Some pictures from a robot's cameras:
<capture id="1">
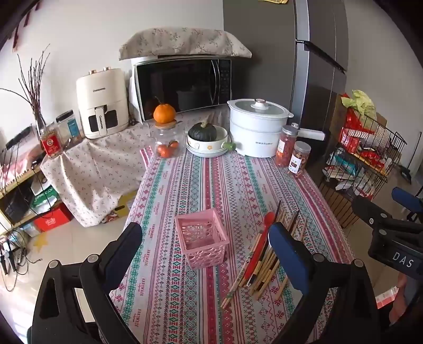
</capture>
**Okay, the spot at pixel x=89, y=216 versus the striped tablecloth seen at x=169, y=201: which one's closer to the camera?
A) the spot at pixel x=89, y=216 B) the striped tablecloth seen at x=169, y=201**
B)

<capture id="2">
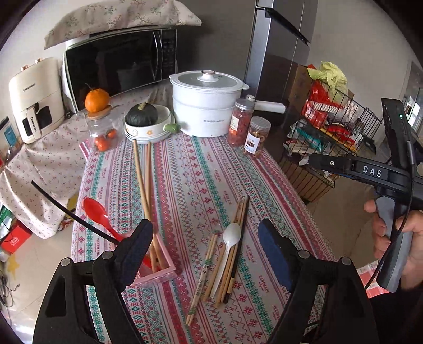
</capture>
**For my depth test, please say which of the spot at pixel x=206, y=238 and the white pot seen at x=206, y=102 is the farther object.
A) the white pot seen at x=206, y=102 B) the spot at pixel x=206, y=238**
A)

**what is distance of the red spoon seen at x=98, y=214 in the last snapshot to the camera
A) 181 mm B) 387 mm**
A)

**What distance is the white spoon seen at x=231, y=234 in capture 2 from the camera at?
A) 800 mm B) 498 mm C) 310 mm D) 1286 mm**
C)

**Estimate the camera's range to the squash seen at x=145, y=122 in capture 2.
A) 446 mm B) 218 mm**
A)

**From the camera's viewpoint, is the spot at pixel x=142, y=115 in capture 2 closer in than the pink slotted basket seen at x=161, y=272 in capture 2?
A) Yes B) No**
B)

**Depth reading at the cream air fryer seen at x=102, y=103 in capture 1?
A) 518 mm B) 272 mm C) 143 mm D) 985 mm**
A)

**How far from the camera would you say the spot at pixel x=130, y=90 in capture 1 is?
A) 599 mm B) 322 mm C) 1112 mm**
A)

